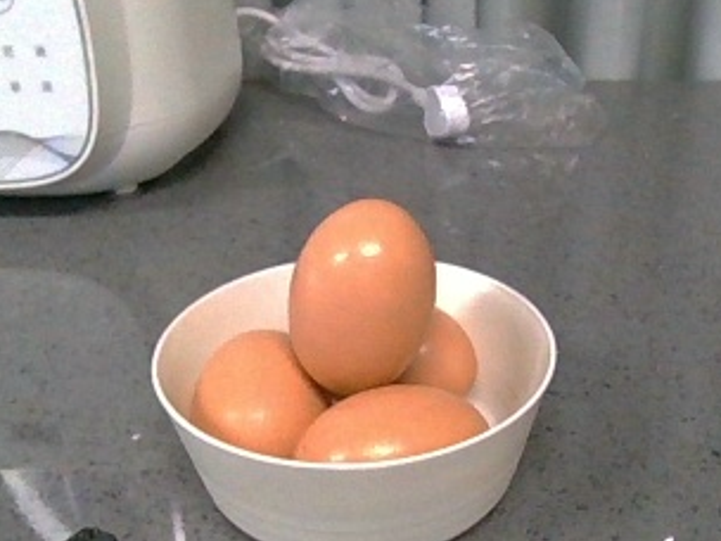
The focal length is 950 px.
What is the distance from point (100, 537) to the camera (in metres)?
0.098

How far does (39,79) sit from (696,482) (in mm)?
339

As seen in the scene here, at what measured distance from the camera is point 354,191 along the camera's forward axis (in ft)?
1.721

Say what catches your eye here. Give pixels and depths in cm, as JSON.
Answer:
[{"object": "white bowl", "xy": [354, 487], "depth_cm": 23.2}, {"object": "top egg", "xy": [361, 293], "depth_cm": 25.9}]

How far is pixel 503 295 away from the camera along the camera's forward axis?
308mm

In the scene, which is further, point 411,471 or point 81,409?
point 81,409

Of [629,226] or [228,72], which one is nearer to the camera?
[629,226]

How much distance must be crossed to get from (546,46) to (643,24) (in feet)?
0.517

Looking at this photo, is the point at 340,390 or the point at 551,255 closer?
the point at 340,390

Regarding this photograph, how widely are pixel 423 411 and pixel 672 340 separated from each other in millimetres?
156

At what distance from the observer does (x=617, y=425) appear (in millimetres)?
317

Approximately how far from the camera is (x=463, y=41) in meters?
0.580

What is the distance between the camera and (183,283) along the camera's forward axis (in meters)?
0.429

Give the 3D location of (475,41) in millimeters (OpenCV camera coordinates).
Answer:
(71, -138, 582)

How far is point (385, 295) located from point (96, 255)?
240mm

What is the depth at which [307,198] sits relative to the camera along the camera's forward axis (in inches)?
20.42

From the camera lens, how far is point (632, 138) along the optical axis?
594mm

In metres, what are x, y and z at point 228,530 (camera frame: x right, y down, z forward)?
(-0.039, 0.077, 0.278)
